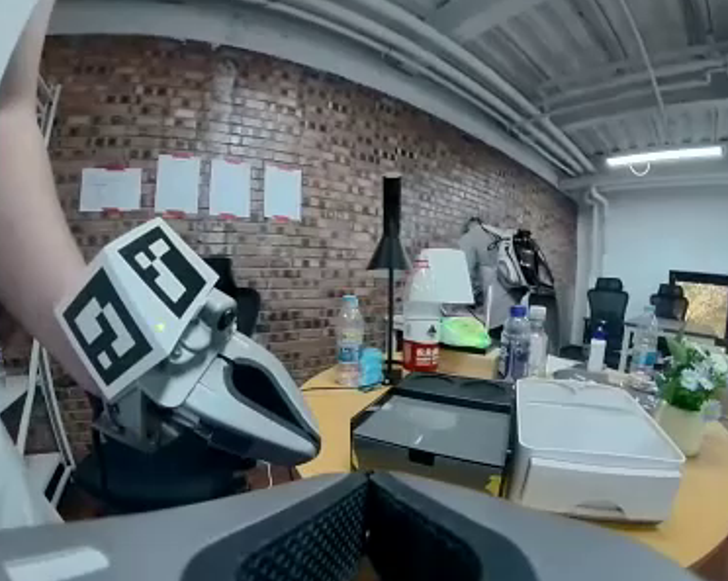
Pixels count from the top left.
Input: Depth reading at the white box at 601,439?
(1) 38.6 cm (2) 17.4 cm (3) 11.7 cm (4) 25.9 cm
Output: (4) 25.9 cm
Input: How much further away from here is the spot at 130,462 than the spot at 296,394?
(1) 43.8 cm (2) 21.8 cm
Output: (1) 43.8 cm
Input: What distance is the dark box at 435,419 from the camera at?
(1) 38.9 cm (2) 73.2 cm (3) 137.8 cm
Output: (1) 38.9 cm
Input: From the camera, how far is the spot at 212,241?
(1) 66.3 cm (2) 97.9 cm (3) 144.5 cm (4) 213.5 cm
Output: (3) 144.5 cm
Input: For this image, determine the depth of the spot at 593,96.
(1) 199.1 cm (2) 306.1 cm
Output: (1) 199.1 cm
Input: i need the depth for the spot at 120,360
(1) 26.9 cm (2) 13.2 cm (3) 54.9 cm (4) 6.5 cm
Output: (2) 13.2 cm
